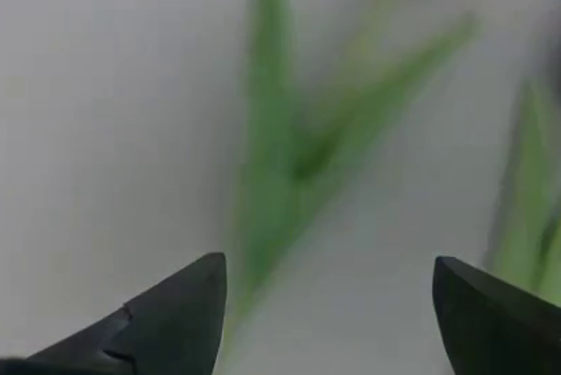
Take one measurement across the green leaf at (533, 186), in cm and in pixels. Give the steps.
Actual size: about 1.2 cm
Edges: (512, 183), (550, 190)
Size in the image = sqrt((550 - 512)^2 + (190 - 183)^2) = 39 px
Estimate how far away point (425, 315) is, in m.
0.162
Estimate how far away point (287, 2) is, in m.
0.128
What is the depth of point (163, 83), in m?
0.131
